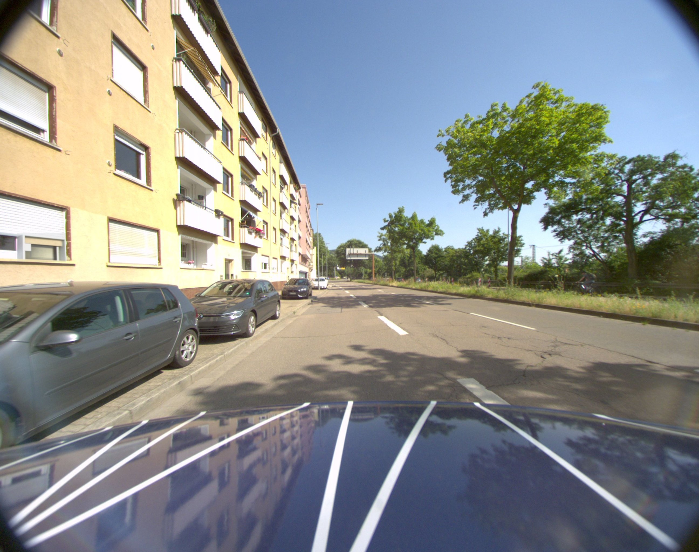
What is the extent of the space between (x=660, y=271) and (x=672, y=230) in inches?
123

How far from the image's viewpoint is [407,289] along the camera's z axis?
84.5ft

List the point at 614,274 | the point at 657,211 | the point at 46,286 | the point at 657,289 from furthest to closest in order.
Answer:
the point at 614,274, the point at 657,211, the point at 657,289, the point at 46,286

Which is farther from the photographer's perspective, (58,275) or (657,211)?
(657,211)

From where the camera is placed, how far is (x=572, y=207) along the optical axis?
2051cm

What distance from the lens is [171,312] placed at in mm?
4009

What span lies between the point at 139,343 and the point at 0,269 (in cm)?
472

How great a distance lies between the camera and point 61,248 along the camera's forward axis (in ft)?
19.9

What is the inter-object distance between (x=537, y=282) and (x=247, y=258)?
28.8 metres

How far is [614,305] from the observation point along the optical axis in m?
7.92

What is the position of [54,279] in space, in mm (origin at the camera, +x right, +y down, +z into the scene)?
(-7061, 30, 5854)

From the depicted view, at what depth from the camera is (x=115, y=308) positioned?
308 centimetres

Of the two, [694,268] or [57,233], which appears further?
[694,268]

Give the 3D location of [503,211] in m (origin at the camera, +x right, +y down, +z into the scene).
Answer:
(8.59, -3.75, 13.83)

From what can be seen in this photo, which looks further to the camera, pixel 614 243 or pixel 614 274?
pixel 614 274

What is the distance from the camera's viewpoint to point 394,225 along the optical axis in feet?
92.7

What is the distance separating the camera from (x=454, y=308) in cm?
1144

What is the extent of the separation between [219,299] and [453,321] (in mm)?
7653

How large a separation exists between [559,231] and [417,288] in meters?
14.7

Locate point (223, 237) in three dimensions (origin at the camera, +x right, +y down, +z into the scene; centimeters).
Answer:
(-781, -252, 1511)

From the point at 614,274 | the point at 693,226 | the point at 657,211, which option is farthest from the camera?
the point at 614,274

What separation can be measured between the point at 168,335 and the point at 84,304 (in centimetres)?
115

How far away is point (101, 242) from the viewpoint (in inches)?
272
